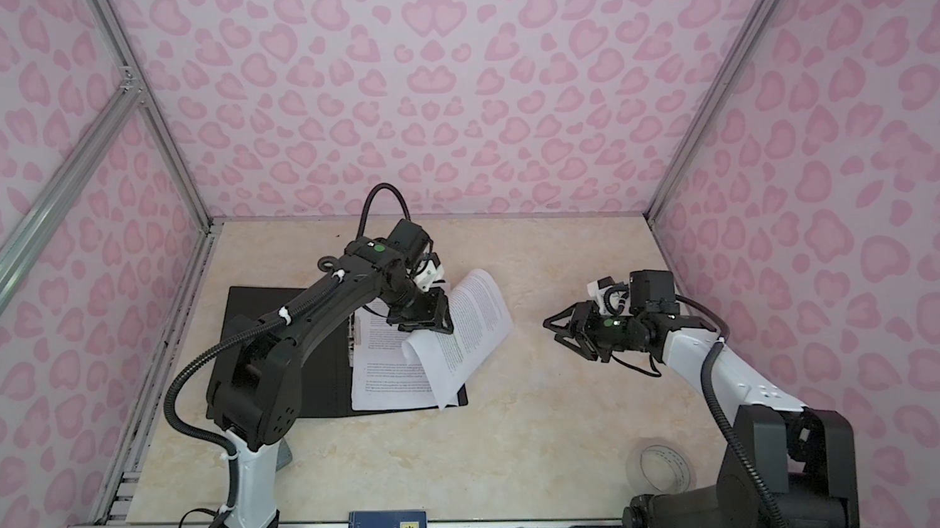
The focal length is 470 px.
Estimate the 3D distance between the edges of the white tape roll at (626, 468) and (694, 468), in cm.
11.6
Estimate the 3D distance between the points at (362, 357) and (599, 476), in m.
0.49
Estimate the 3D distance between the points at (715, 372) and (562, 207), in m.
0.77
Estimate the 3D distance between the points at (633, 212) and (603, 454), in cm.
68.7
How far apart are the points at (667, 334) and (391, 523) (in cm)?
51.8
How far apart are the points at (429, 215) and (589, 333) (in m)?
0.58
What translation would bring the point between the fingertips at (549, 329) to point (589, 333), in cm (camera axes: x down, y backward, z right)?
-0.8, 10.0, 3.5
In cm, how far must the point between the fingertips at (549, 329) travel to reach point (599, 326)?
11.3
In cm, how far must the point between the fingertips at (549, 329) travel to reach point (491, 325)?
12.0
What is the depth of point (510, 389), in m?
0.93
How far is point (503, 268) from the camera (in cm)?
113.0
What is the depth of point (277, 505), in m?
0.80
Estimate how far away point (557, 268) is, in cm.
112.2
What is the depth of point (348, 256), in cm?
65.1
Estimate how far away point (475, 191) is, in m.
1.21
